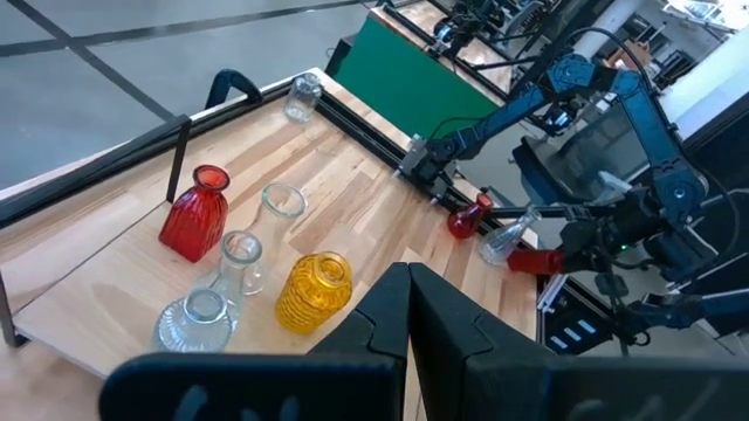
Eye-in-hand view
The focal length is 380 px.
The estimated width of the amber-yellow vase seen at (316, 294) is 7 cm.
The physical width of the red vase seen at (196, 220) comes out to 6 cm.
